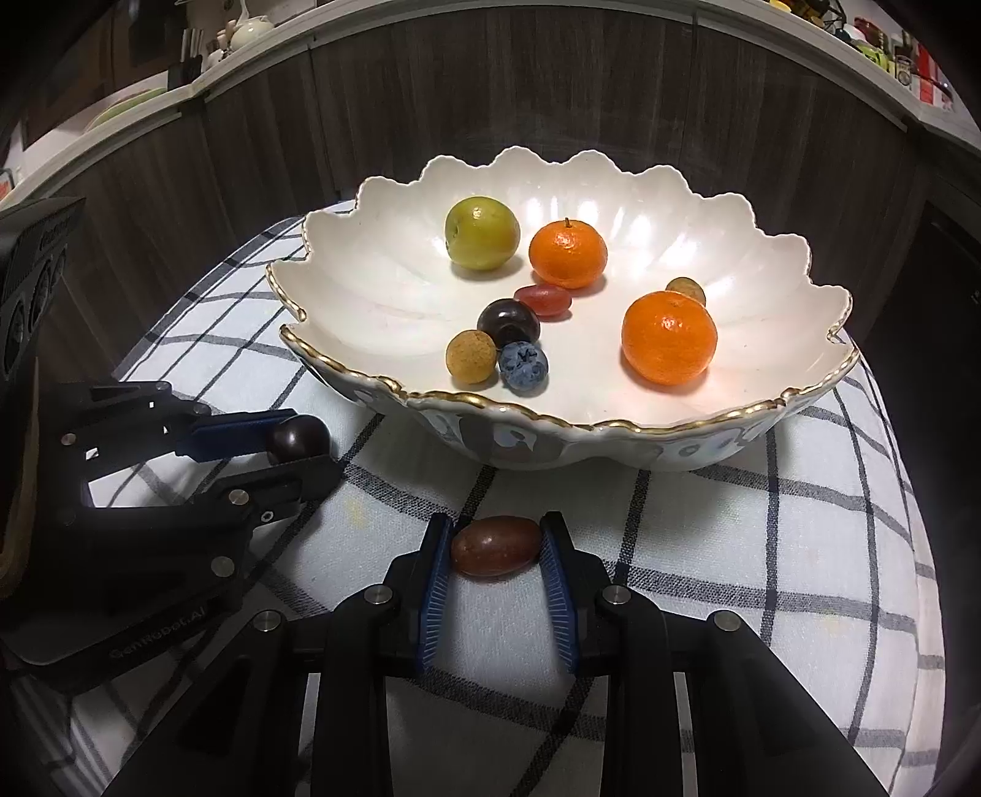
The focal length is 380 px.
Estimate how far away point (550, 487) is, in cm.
14.1
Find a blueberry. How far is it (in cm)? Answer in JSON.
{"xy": [522, 363], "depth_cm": 15.4}
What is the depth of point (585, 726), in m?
0.084
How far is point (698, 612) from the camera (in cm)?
10.4
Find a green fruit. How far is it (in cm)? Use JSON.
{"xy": [482, 225], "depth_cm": 20.0}
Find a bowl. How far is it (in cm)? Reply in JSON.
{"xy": [376, 297], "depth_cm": 19.7}
